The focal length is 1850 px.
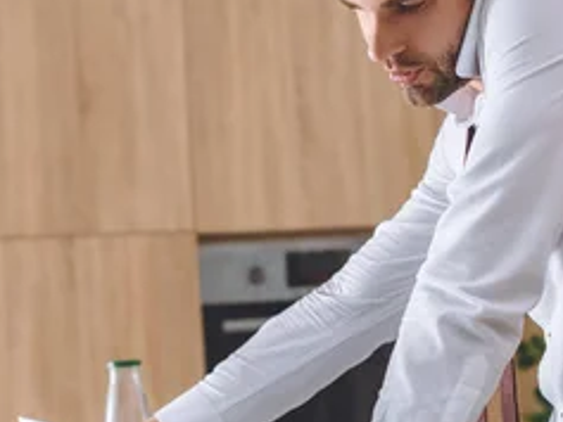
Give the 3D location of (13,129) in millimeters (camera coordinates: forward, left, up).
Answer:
(4244, 619, 189)

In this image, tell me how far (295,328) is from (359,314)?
0.08 metres

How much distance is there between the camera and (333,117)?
14.7ft

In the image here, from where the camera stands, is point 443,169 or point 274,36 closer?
point 443,169

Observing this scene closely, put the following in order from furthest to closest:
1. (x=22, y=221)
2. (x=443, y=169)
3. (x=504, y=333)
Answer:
(x=22, y=221), (x=443, y=169), (x=504, y=333)

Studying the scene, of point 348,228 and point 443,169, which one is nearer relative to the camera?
point 443,169

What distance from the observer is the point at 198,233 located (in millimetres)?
4376

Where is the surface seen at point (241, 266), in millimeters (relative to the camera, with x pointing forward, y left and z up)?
(4449, 97, -134)

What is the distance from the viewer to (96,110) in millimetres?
4306

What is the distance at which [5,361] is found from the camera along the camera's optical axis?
166 inches

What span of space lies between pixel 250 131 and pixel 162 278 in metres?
0.41

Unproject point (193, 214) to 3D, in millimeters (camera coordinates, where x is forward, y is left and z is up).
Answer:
(4356, 208, -8)

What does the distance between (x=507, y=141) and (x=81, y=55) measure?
9.02ft

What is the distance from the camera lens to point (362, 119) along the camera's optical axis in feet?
14.7

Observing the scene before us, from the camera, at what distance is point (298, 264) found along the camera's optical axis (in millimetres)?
4495

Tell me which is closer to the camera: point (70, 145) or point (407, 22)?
point (407, 22)

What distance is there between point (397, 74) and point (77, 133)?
2.47 meters

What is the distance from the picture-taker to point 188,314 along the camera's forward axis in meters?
4.34

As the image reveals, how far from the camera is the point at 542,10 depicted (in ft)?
5.52

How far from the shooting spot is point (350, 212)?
14.7 ft

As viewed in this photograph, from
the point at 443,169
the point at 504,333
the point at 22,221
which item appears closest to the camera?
the point at 504,333

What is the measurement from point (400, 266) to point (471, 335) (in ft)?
1.63

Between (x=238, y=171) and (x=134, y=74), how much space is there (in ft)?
1.12
